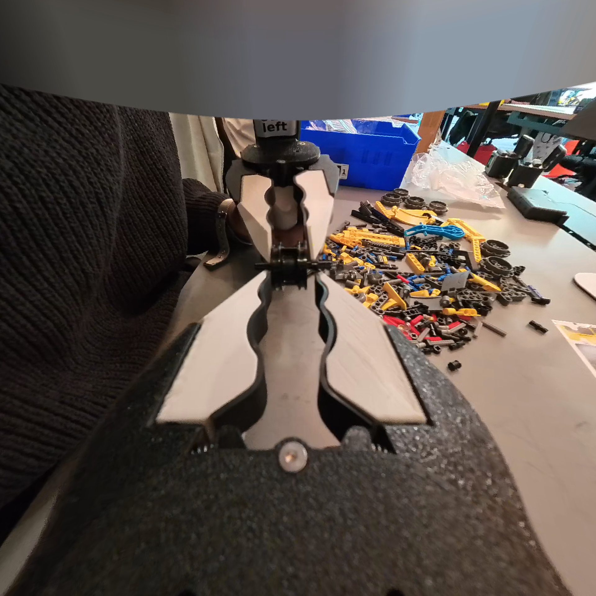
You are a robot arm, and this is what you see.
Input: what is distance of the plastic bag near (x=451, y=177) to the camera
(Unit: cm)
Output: Looks like 50.6 centimeters.
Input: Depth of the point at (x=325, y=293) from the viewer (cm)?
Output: I'd estimate 12.0 centimeters.
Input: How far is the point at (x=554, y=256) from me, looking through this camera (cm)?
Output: I'd say 37.3 centimeters.
